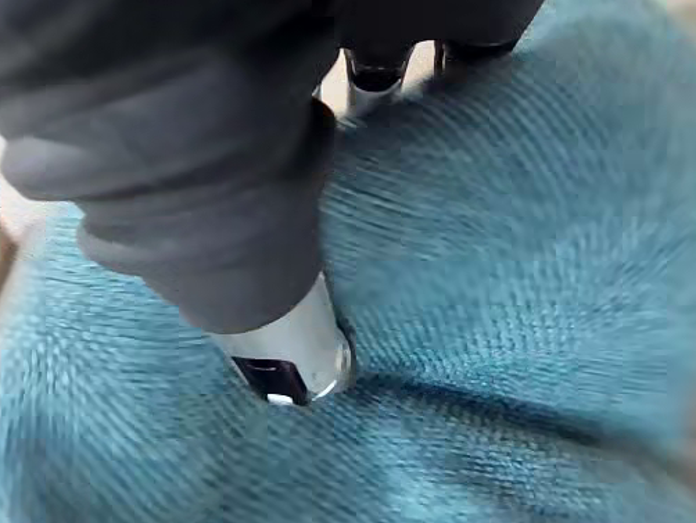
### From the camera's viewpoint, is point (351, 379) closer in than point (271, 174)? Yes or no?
No

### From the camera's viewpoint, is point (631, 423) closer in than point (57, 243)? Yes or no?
No

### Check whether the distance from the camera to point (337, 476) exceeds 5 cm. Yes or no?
Yes

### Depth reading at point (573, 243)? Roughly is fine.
Approximately 10 cm

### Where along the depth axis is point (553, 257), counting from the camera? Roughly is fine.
Approximately 10 cm

